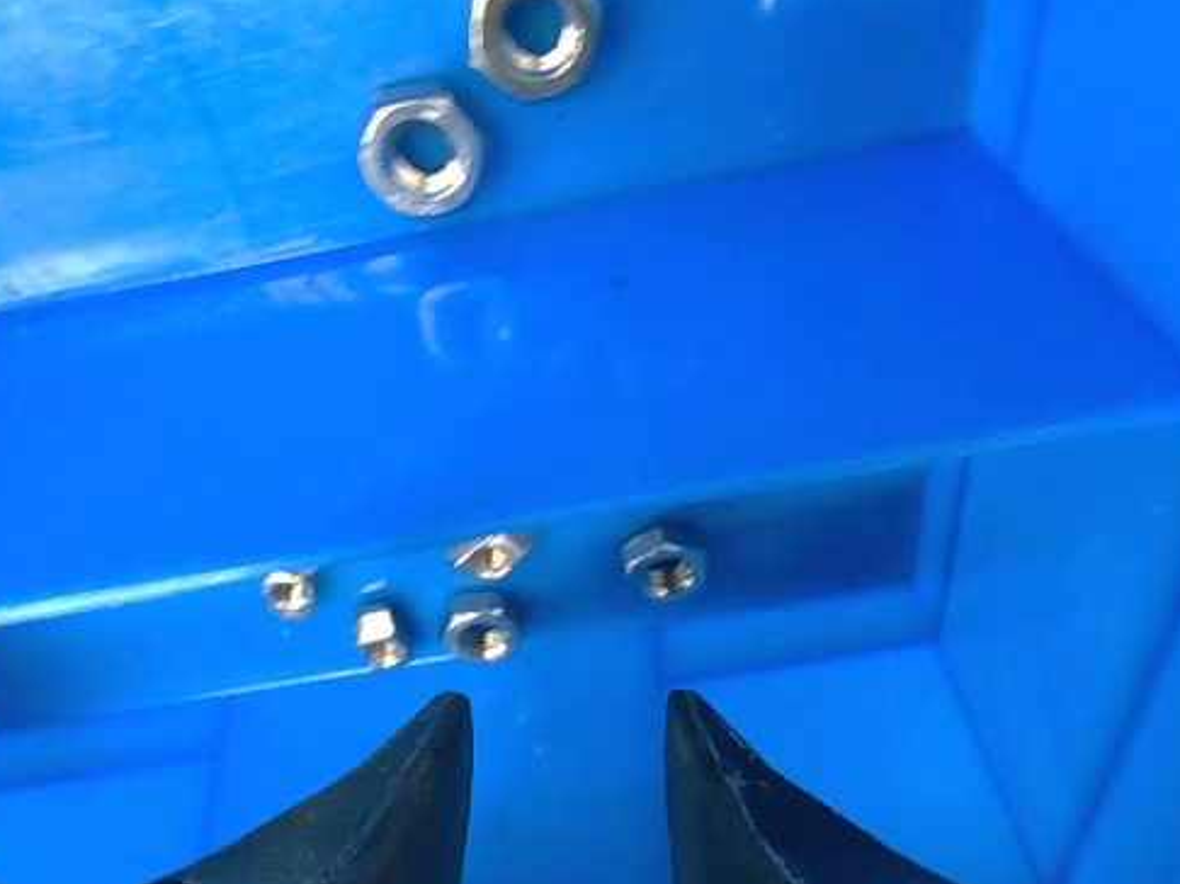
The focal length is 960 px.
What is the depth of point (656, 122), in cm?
11.6
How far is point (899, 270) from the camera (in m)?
0.105
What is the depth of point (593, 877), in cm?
15.2
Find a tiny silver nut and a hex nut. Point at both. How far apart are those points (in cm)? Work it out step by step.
Tiny silver nut: at (421, 195), depth: about 11.8 cm
Hex nut: at (377, 632), depth: about 17.0 cm
Offset in the image plane: about 6.0 cm
Depth offset = 17.0 - 11.8 = 5.2 cm
Total distance = sqrt(offset in the image plane^2 + depth offset^2) = sqrt(6.0^2 + 5.2^2) = 7.9 cm
